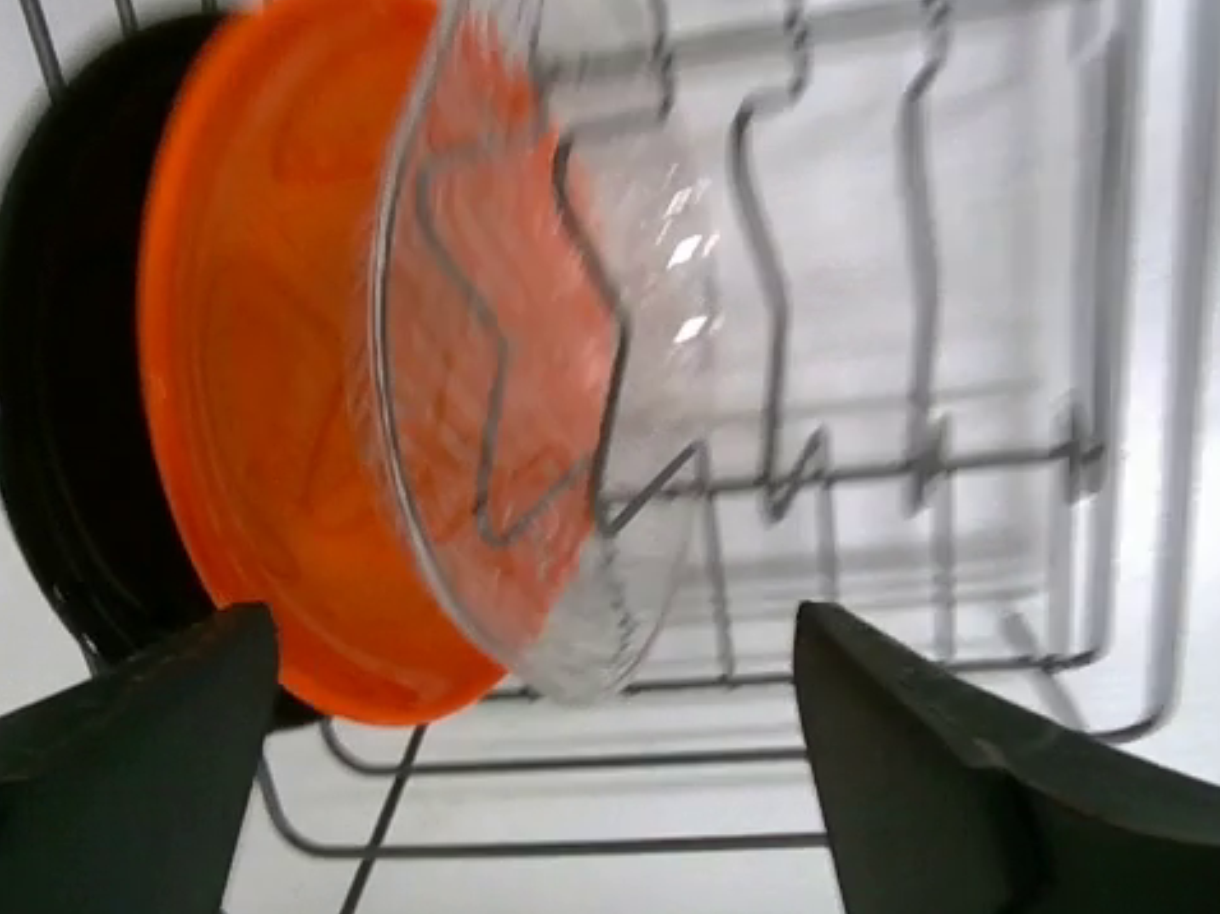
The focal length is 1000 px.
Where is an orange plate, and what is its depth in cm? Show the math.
Location: (289, 105)
Opposite edges: (272, 1), (339, 713)
Size in pixels = sqrt((339 - 272)^2 + (713 - 1)^2) = 715 px
Physical size ≈ 12.1 cm
Distance from the camera = focal length * physical size / size in pixels = 1000 * 12.1 / 715 = 16.9 cm
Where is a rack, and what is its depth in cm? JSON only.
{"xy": [795, 463], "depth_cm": 28.4}
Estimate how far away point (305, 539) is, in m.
0.184
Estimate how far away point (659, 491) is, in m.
0.292
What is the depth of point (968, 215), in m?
0.254
